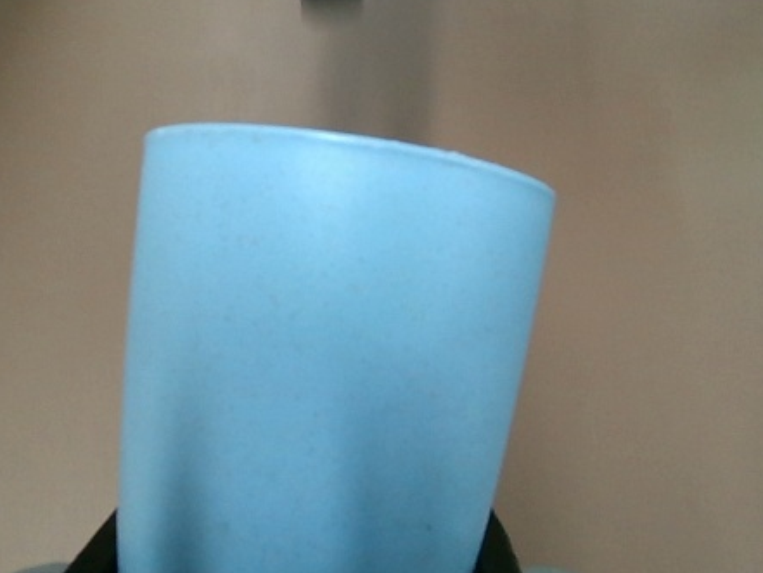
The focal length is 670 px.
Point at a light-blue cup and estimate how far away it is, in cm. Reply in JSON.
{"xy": [334, 293], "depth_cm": 9.1}
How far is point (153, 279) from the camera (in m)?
0.101
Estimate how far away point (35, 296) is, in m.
0.486
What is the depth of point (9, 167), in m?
0.526
